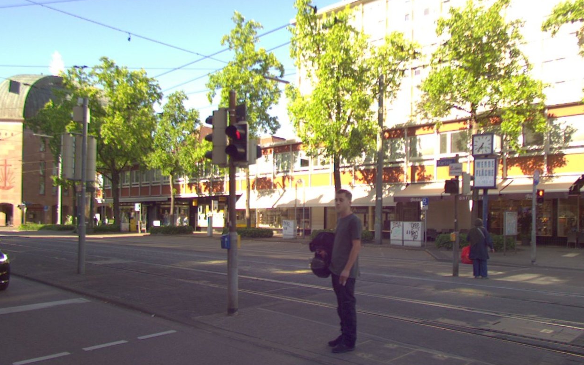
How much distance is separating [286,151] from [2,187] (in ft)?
180

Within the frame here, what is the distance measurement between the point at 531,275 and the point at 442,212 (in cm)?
1895

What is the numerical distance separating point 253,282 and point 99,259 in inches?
310

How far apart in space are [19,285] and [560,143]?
86.4 ft

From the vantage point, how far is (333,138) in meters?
33.4

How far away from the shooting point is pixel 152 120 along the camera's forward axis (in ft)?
174

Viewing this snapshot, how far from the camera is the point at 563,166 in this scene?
2544 centimetres

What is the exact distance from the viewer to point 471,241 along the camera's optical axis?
12308mm

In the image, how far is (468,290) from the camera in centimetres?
946

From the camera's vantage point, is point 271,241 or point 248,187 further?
point 248,187

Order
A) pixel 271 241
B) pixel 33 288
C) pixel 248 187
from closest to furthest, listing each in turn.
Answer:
pixel 33 288
pixel 271 241
pixel 248 187

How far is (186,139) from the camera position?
4384 centimetres

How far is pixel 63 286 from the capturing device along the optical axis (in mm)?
9569

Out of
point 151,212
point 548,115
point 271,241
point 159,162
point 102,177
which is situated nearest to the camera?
point 548,115

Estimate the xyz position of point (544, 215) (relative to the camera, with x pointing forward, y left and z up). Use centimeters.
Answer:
(2787, -1529, -195)

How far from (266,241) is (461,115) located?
1559 centimetres

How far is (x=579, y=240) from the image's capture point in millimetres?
25094

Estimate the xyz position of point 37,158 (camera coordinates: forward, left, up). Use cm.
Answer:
(7594, 4021, 361)

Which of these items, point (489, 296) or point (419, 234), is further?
point (419, 234)

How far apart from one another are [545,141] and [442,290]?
20541 millimetres

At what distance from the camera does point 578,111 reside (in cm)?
2515

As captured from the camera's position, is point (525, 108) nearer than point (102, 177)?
Yes

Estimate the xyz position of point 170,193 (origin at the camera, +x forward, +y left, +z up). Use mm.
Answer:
(52284, 13308, -1204)
